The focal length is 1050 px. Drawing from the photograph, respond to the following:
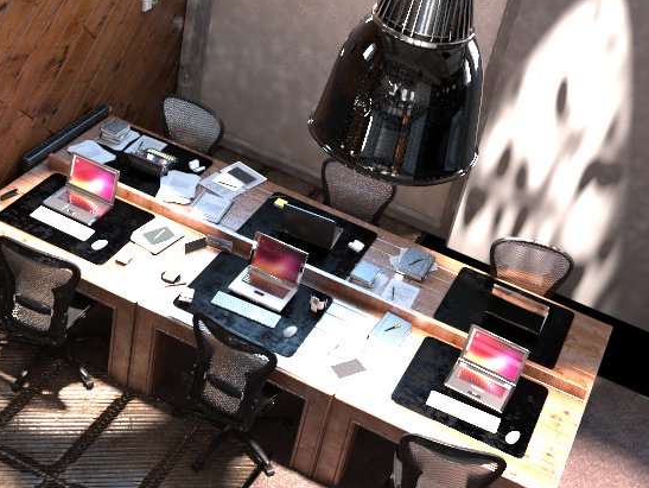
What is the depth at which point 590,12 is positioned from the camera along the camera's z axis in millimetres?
7242

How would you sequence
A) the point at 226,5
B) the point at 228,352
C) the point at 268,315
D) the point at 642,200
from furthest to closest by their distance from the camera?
the point at 226,5
the point at 642,200
the point at 268,315
the point at 228,352

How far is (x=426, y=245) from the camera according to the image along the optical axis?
29.3 feet

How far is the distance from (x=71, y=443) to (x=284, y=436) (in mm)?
1342

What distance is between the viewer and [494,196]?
8.31 meters

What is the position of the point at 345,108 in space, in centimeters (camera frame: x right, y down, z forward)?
(5, -33, 256)

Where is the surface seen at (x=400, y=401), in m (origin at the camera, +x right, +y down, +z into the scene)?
(0.45, 0.94, 6.33)

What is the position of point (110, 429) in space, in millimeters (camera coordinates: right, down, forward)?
(-1346, 1163, 6726)

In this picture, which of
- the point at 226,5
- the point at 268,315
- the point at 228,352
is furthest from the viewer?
the point at 226,5

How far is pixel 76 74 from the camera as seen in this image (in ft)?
25.4

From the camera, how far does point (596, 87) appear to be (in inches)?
295

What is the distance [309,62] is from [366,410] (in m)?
3.59

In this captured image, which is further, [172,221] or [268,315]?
[172,221]

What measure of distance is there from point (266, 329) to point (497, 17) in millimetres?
3088

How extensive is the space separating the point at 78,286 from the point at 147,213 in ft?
2.69

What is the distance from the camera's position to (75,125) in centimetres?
790

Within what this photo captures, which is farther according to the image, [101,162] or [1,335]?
[101,162]

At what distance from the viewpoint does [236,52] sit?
9045mm

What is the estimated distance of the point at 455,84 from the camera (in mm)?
2487

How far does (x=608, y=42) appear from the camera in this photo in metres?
7.30

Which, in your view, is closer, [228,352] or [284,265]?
[228,352]

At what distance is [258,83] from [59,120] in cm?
198

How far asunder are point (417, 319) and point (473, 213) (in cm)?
186
